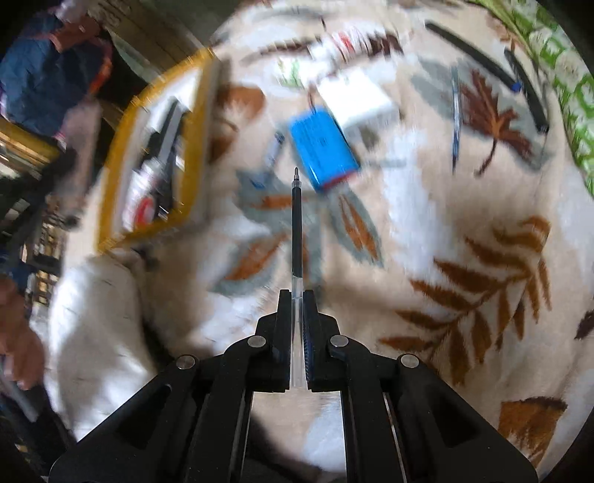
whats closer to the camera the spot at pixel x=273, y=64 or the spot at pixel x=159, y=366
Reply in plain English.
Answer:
Pretty sure it's the spot at pixel x=159, y=366.
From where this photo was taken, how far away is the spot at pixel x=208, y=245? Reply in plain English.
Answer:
Estimated at 18.6 cm.
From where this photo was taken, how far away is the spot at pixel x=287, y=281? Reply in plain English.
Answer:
It's roughly 15.0 cm from the lens.
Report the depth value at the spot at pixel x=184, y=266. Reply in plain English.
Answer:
It's about 19.2 cm away.
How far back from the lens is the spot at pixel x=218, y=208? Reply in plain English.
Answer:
It's roughly 19.1 cm from the lens.
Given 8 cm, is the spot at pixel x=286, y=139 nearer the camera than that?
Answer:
no
